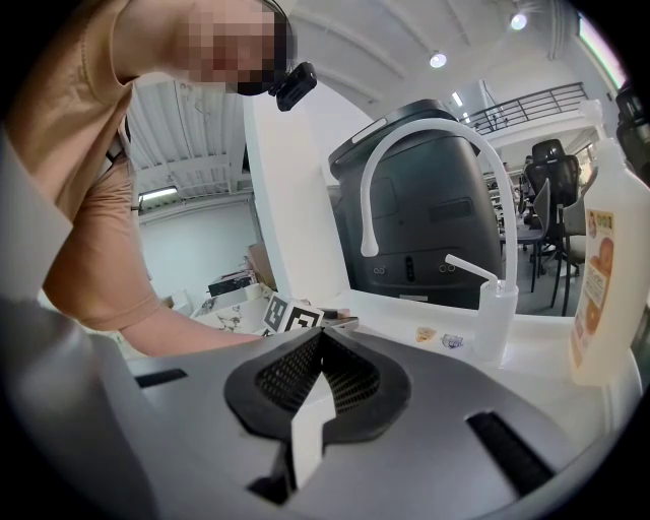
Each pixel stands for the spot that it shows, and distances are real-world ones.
How much distance lies between pixel x=440, y=346 and pixel x=233, y=318, point to point? about 77 centimeters
In this picture, how far from the camera is pixel x=233, y=318? about 63 centimeters
distance pixel x=352, y=311 and pixel x=217, y=246 about 391 centimeters
Is pixel x=440, y=346 in front of pixel x=247, y=230, as seen from the camera? Write 1 for yes and 0 for no. 1
Tell me the distance from the viewpoint to pixel x=352, y=311. about 43 centimeters
